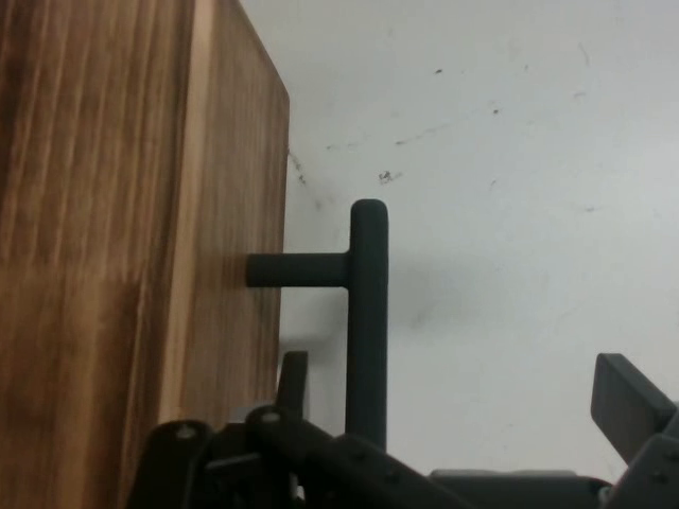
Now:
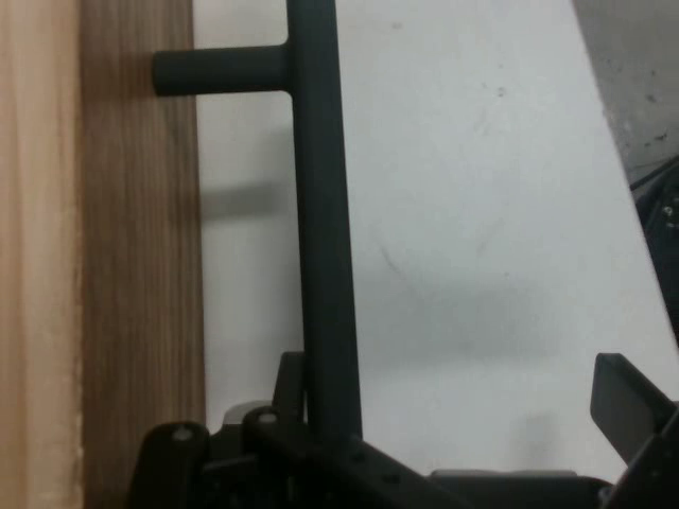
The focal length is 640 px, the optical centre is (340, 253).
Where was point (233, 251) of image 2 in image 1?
out of view
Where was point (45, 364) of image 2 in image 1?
out of view
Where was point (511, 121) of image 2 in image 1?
out of view
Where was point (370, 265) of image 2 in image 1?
out of view
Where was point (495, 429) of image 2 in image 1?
out of view
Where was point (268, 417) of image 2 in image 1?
on the gripper
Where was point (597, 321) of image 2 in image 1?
out of view
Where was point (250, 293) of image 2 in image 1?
out of view
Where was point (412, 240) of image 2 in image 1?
out of view
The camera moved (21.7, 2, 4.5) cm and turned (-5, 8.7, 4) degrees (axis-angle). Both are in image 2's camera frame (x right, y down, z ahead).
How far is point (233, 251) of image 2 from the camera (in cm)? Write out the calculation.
In image 1: out of view, so can't triangulate
Estimated depth ≈ 25.5 cm
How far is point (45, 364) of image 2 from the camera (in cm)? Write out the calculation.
In image 1: out of view, so can't triangulate
Estimated depth ≈ 10.6 cm
